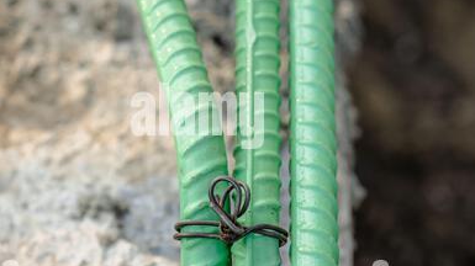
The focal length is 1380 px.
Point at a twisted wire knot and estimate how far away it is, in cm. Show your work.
Position in the image: (230, 217)
Opposite edges: (178, 222), (286, 232)
Apparent size = sqrt((286 - 178)**2 + (232 - 222)**2) = 108 px
True size ~ 3.2 cm
Distance = focal length * true size / apparent size = 1380 * 3.2 / 108 = 40.9 cm
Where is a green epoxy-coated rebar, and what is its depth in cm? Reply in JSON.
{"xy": [183, 120], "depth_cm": 42.2}
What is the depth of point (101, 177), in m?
0.483
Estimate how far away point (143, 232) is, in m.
0.475
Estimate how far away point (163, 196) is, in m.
0.483
